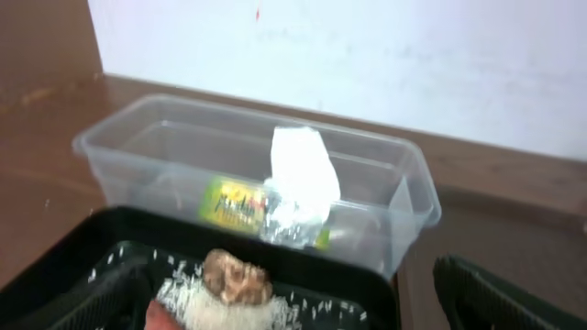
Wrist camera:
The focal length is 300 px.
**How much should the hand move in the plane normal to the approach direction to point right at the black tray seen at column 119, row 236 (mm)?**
169 mm to the left; 114 mm down

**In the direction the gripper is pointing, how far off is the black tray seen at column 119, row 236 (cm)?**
15.4 cm

